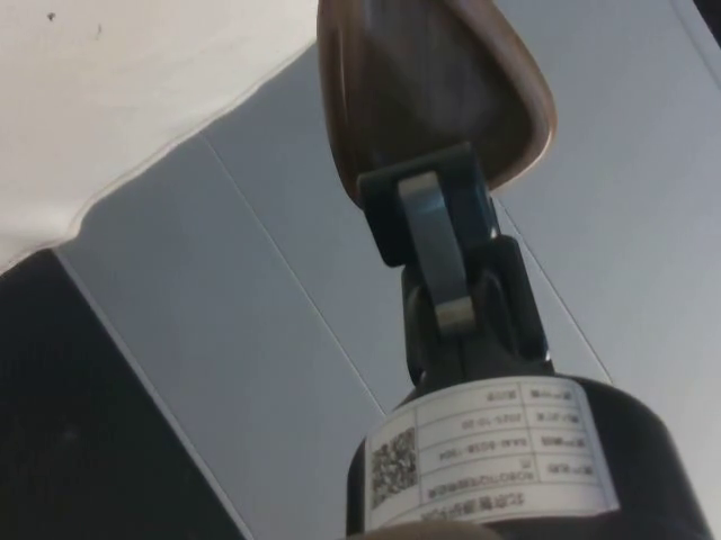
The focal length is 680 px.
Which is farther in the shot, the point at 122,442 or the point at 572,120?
the point at 122,442

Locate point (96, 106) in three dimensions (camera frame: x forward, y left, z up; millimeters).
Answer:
(463, 178, 118)

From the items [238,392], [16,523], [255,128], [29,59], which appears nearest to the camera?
[29,59]

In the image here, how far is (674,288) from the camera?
3.863 ft

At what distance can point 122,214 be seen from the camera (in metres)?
1.38

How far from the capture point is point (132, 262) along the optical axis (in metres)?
1.40

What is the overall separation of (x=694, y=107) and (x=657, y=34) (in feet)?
0.43

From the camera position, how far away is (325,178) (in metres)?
1.26

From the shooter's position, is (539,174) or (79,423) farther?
(79,423)

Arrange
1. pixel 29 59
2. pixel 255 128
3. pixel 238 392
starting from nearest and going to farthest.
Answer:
pixel 29 59, pixel 255 128, pixel 238 392

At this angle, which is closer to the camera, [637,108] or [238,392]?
[637,108]

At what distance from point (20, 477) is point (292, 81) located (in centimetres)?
81.5

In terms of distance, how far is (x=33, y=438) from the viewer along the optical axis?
1201 millimetres

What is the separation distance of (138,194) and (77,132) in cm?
91.0

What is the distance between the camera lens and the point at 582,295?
3.988 ft

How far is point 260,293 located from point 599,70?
0.73m

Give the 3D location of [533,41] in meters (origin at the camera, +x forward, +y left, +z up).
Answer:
(1.134, -0.281, 0.397)

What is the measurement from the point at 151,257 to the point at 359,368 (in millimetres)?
477

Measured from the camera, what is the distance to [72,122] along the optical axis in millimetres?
462

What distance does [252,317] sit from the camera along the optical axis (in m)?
1.36

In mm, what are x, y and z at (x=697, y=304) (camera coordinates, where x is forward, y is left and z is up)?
(1174, -569, -38)

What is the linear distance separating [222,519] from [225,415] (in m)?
0.23

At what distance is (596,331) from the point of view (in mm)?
1224
